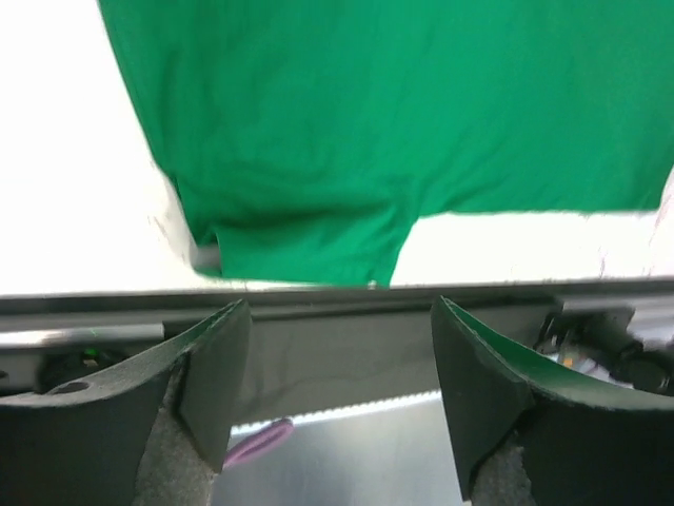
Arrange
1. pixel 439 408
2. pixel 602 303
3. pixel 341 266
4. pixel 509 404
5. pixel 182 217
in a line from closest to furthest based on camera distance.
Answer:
pixel 509 404, pixel 182 217, pixel 341 266, pixel 439 408, pixel 602 303

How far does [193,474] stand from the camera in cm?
9.2

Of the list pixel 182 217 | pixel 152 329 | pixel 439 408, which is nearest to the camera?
pixel 182 217

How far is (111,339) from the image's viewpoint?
0.302 meters

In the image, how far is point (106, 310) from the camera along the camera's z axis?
0.966 ft

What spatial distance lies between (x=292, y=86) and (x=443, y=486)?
24.28 inches

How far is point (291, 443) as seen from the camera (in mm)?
438

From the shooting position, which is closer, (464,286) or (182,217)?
(182,217)

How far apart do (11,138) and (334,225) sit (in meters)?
0.209

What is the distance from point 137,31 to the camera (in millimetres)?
225

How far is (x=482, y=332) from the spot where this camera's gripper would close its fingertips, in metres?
0.057

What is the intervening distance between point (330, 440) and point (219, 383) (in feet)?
1.299

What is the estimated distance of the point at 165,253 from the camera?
0.293 metres

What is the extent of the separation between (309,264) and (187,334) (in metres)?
0.225

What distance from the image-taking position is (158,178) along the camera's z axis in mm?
269

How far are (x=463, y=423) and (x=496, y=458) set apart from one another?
23 mm

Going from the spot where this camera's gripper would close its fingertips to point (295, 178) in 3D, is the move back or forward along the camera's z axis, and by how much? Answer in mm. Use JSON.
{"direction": "forward", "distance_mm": 152}

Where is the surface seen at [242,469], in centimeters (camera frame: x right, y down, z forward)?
(-10.4, 22.3, 42.6)

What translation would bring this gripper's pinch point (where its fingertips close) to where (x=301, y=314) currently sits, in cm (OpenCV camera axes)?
(-3.5, 3.4, 21.9)

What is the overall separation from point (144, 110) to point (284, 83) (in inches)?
3.50

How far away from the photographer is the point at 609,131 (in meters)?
0.431

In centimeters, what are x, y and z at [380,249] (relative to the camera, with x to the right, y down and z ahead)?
(3.3, -0.5, 36.2)

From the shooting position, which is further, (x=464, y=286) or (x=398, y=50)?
(x=464, y=286)

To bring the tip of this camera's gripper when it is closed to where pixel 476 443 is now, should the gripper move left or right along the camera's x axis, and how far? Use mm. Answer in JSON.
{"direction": "right", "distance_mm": 34}

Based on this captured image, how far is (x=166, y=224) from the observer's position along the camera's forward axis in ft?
0.933

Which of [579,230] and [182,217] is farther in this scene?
[579,230]

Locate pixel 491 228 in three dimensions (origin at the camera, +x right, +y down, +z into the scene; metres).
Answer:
(0.152, -0.028, 0.423)
